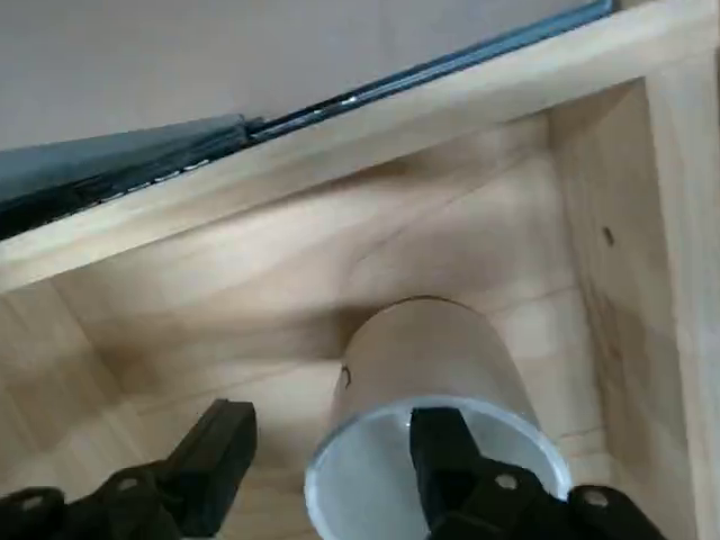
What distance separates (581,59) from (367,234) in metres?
0.130

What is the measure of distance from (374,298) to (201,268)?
0.303 ft

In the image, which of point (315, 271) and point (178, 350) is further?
point (178, 350)

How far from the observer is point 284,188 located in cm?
11.8

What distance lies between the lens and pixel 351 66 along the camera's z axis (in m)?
0.339

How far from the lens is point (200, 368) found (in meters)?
0.255

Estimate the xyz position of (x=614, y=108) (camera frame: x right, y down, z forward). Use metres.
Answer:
(0.072, -0.048, 0.124)

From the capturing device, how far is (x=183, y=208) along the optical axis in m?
0.122

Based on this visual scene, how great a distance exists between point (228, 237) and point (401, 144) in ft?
0.450

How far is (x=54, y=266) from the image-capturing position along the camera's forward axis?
0.133m

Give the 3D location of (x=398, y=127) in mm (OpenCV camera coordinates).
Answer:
(9, -37, 109)

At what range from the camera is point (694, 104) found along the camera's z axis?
0.339 ft

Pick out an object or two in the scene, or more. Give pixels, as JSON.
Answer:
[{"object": "cup", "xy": [428, 360]}]

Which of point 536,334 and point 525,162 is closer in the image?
point 525,162

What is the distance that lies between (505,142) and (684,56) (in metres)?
0.096

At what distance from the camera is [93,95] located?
1.200ft

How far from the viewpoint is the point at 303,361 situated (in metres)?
0.247

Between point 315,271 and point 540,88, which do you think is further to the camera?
point 315,271
